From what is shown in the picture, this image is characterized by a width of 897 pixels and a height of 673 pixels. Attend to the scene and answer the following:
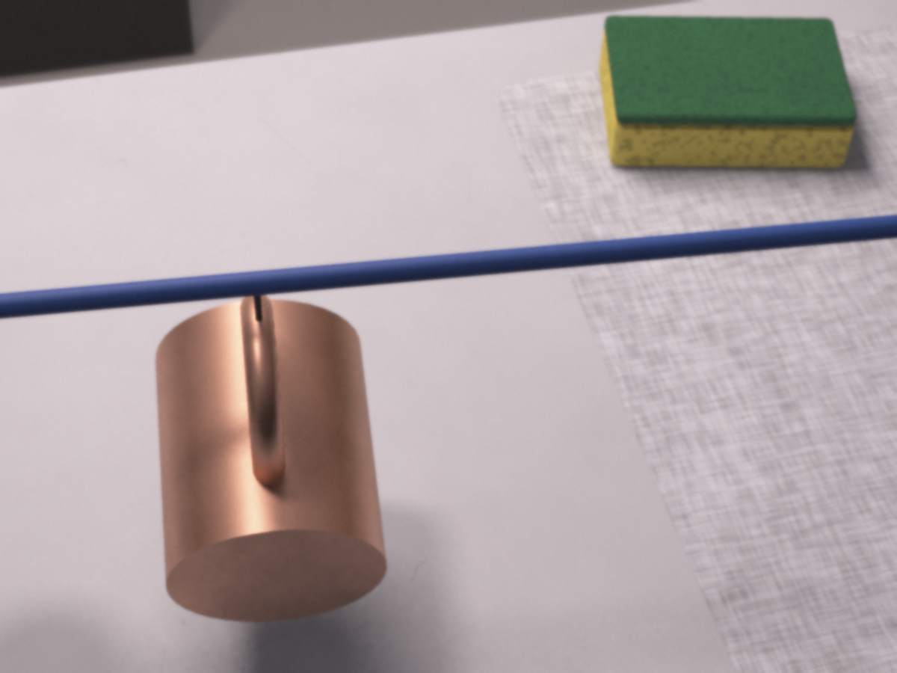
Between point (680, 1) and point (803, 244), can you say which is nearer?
point (803, 244)

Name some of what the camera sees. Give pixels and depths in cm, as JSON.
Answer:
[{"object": "sponge", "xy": [724, 91], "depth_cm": 76.8}]

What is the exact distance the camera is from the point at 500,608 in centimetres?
63.1

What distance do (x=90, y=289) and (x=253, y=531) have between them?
0.087 metres

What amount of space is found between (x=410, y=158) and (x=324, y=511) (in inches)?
11.11

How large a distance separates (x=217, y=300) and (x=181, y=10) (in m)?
1.481

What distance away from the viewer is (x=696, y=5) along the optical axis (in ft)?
2.809

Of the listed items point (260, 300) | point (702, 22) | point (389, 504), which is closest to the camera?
point (260, 300)

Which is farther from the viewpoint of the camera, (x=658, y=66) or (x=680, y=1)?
(x=680, y=1)

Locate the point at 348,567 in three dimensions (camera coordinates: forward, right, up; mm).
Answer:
(552, -31, -72)

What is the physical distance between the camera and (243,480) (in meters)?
0.532

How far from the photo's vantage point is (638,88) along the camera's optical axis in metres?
0.767

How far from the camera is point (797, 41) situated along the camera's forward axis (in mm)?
792

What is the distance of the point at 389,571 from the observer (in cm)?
63.9

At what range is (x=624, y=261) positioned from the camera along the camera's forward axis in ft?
1.703

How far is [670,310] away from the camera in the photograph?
0.726 meters

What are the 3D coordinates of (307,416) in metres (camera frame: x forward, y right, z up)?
(0.547, -0.044, -0.025)

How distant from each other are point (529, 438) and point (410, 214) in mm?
128
